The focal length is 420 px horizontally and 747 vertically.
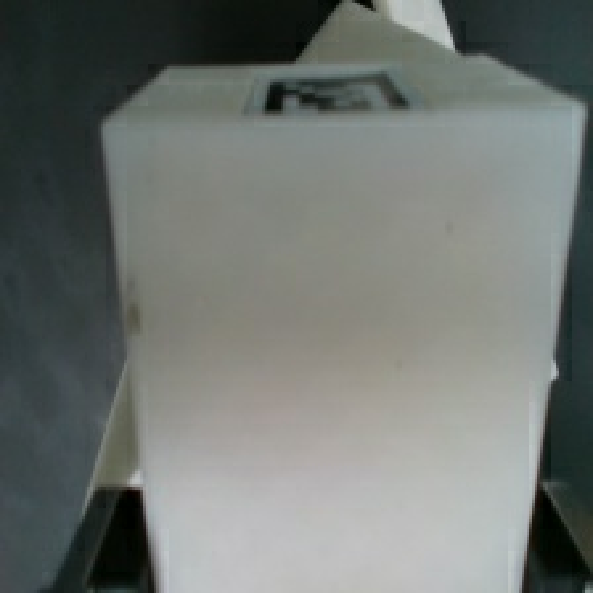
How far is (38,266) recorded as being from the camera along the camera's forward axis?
22.6 cm

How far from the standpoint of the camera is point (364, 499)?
0.066 meters

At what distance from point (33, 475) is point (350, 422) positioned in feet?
0.852

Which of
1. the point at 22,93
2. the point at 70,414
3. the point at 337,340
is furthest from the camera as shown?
the point at 70,414

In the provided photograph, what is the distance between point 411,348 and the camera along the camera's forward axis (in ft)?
0.201

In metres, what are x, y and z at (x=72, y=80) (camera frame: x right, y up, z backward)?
(-0.113, 0.059, -0.207)

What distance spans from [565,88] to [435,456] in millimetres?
225

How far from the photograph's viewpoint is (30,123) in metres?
0.210

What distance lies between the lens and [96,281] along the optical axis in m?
0.231

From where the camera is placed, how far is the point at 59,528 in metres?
0.264

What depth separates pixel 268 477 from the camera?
65 millimetres

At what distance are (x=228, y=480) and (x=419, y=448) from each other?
0.030 m

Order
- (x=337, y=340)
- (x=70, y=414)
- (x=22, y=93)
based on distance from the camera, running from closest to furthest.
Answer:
(x=337, y=340) → (x=22, y=93) → (x=70, y=414)

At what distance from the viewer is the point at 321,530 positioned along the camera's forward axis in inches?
2.66

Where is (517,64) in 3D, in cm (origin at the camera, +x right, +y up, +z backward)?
(11.8, 6.9, -22.8)

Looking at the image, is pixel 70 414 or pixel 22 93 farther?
pixel 70 414

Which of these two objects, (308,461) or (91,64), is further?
(91,64)

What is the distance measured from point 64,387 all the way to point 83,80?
10.1 centimetres

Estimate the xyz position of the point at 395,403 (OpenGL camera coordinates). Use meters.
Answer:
(0.014, -0.009, -0.063)

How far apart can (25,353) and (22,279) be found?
26 mm

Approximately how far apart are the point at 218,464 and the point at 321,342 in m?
0.020

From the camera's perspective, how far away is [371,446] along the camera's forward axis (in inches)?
2.54
